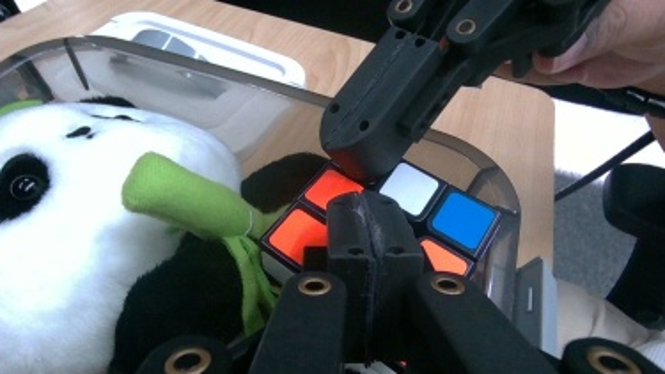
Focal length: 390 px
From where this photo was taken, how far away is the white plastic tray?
425 mm.
